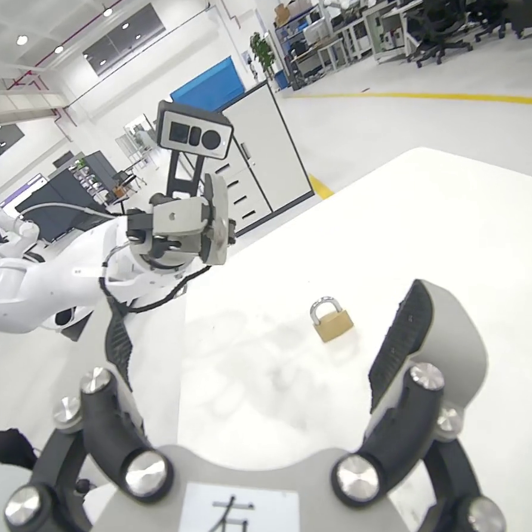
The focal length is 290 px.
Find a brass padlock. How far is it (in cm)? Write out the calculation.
Location: (335, 322)
Edge pixels: (314, 326), (343, 309)
Size in pixels = sqrt((343 - 314)**2 + (326 - 309)**2) = 34 px
Physical size ~ 4.2 cm
Distance = focal length * physical size / size in pixels = 290 * 4.2 / 34 = 35.8 cm
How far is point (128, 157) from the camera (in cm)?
630.9
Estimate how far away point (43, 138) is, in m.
6.033
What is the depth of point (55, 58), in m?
5.586
